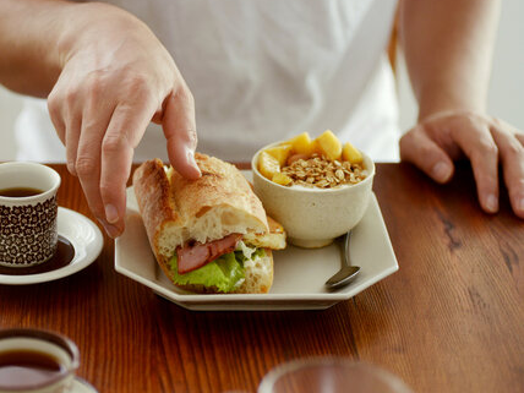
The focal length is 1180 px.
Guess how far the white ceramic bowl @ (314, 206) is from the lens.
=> approximately 95.5 cm
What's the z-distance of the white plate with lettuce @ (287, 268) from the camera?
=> approximately 94.9 cm
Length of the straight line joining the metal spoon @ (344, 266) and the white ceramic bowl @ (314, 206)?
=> approximately 5.5 cm
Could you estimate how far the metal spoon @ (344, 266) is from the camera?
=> approximately 94.1 cm
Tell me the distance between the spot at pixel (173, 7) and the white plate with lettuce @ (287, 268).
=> approximately 42.8 cm
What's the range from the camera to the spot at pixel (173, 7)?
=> approximately 127.4 cm
